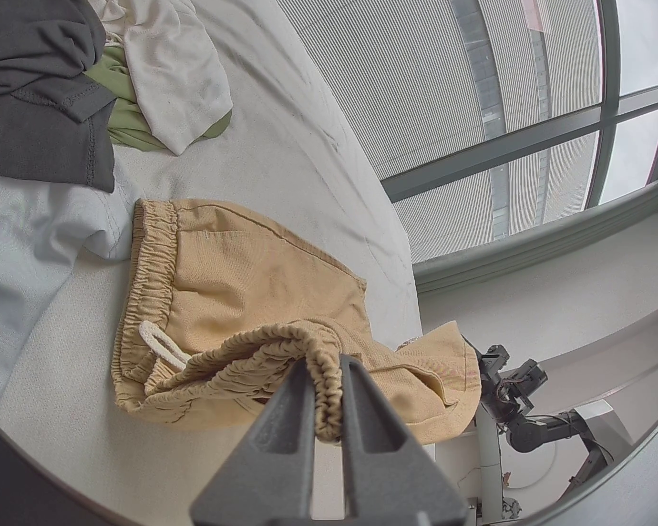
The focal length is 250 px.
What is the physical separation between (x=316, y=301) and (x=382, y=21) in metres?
1.17

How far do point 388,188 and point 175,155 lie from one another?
4.526ft

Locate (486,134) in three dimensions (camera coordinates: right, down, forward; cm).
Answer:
(91.6, -71.0, 115.7)

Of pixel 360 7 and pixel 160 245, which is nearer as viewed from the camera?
pixel 160 245

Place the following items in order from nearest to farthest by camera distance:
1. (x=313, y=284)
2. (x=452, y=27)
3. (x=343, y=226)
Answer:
(x=313, y=284) → (x=343, y=226) → (x=452, y=27)

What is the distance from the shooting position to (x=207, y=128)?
0.23m

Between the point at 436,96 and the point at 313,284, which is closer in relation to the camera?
the point at 313,284

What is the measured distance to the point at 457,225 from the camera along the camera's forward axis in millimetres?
1597

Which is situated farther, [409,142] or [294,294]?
[409,142]

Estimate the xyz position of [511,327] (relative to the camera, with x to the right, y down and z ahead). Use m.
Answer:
(1.406, 0.533, 1.657)

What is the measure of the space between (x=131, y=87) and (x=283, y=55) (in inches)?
20.90

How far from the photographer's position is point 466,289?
6.422 feet

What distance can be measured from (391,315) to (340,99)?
1017 millimetres

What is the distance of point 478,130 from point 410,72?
533 mm

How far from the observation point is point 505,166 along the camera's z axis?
1219mm

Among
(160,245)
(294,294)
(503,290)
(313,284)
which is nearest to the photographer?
(160,245)

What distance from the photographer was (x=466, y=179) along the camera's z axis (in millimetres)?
1311

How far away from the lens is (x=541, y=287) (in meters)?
1.63

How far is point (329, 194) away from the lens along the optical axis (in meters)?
0.52

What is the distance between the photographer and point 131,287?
140mm

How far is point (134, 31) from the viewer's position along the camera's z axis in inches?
4.79

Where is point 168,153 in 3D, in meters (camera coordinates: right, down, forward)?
(-0.158, -0.104, 0.198)

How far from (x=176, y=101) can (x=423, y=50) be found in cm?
118.8
